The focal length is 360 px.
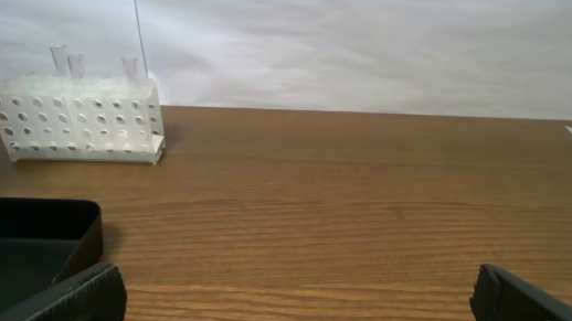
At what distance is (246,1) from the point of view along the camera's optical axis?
0.549 metres

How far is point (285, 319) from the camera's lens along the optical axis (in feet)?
0.913

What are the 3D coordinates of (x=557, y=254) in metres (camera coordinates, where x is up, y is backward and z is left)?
(-0.096, -0.353, -0.276)

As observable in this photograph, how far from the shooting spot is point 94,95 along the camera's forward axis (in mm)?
426

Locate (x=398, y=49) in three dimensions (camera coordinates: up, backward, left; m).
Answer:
(0.181, -0.590, -0.183)

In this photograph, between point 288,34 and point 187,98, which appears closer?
point 288,34

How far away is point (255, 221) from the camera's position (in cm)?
38.0

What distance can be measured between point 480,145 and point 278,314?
443 millimetres

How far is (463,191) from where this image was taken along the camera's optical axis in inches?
17.48

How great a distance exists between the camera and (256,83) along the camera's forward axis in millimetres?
615

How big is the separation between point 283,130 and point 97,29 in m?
0.320

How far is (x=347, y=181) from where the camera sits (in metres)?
0.453

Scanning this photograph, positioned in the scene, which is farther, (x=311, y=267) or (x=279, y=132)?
(x=279, y=132)

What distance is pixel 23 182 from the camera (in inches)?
16.63

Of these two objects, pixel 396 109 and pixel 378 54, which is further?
pixel 396 109

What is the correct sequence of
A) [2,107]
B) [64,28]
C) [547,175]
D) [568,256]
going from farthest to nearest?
[64,28], [547,175], [2,107], [568,256]

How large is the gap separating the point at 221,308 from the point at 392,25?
19.19 inches

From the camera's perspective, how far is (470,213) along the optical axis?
1.334 ft

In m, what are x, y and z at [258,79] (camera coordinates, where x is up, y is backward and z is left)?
(0.134, -0.611, 0.044)

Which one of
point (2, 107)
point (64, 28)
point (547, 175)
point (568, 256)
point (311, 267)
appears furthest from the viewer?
point (64, 28)

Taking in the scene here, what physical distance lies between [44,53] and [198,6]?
25.7 cm

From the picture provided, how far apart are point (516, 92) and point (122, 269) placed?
67.2 centimetres

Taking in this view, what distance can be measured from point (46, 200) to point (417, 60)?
0.550m
